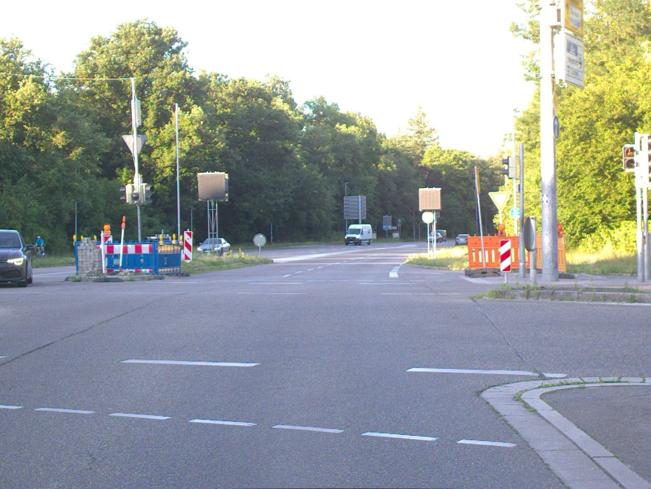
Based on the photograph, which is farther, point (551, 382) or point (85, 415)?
point (551, 382)

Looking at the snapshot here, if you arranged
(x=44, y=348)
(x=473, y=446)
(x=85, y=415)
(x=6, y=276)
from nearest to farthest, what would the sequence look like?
(x=473, y=446), (x=85, y=415), (x=44, y=348), (x=6, y=276)

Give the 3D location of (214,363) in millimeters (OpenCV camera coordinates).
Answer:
(-1129, 1201, 14176)

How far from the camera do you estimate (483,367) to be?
13.6 m

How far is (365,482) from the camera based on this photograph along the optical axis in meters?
7.90

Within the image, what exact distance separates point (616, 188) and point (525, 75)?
64.0 feet

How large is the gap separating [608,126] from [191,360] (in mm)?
49882

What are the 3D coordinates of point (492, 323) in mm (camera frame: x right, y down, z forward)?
(2186, 1027, 18298)

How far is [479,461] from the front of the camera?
861 cm

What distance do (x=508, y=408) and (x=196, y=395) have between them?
2.65 metres

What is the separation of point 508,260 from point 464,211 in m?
39.8

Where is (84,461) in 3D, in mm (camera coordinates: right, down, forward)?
(-1494, 1332, 8647)

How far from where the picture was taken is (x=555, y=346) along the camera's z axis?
15.6 meters

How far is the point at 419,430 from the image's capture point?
9.77 metres

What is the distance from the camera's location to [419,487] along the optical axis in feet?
25.9

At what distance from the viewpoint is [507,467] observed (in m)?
8.42

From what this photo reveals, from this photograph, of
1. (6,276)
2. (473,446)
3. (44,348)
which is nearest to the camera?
(473,446)

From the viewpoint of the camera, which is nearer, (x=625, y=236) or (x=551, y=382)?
(x=551, y=382)

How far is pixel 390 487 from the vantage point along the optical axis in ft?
25.6

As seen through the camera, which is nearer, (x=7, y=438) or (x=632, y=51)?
(x=7, y=438)

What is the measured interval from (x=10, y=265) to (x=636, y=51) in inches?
2082

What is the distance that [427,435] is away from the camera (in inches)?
379

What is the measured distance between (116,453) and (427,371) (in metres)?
4.95
